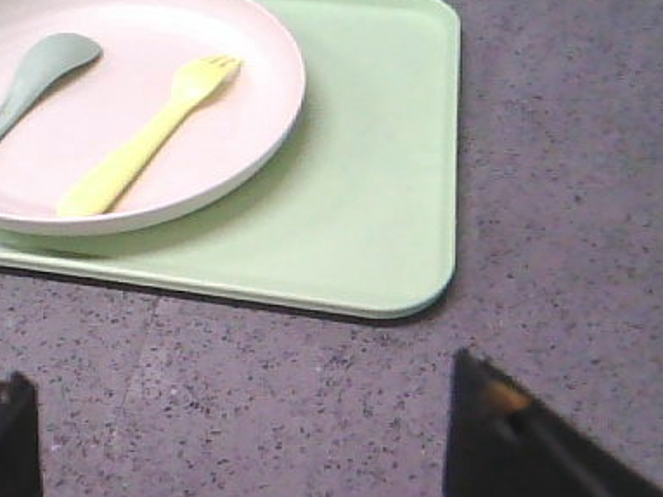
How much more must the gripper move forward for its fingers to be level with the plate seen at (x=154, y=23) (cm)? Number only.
43.6
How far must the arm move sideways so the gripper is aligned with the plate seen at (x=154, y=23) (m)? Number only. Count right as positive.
-0.048
